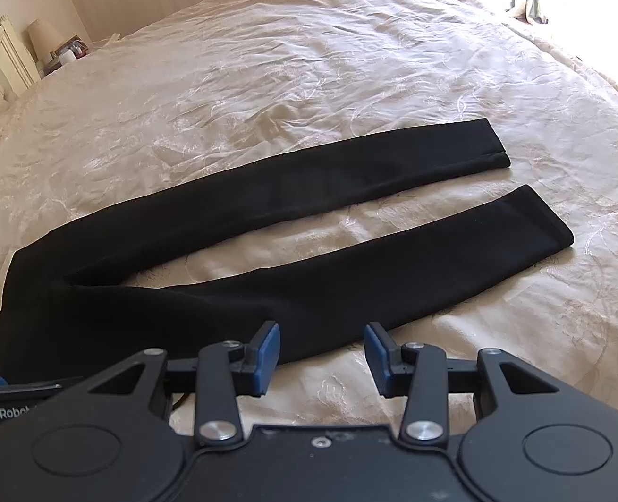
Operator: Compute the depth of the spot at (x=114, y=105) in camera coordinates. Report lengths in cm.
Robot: 81.3 centimetres.
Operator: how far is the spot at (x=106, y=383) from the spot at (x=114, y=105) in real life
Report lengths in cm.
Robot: 99.4 centimetres.
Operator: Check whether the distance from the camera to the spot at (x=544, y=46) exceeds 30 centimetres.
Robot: Yes.
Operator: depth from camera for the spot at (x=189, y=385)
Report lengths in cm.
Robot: 8.4 centimetres.
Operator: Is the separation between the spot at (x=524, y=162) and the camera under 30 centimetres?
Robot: No.
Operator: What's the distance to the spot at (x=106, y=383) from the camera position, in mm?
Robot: 70 millimetres.
